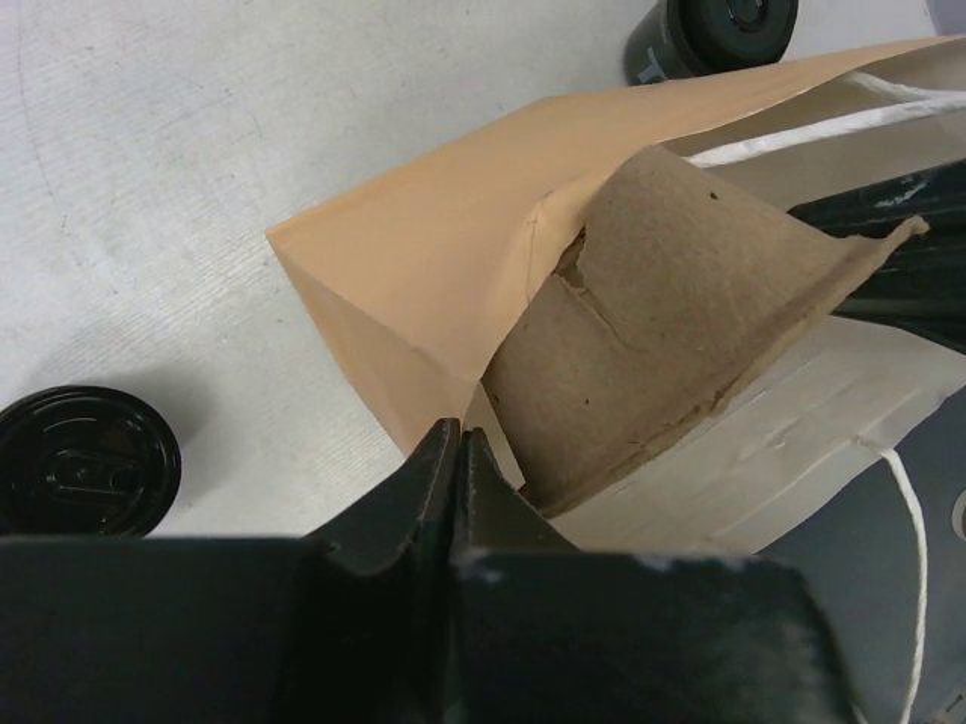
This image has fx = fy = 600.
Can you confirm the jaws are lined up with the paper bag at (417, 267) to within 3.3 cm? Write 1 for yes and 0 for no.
1
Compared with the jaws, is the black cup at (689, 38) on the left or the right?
right
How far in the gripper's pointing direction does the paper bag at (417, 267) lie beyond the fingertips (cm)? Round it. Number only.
5
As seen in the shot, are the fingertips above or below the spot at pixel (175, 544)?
above
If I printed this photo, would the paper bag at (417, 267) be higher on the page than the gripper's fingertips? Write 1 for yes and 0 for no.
1
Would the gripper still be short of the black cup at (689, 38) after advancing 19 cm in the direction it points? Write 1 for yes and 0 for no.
1
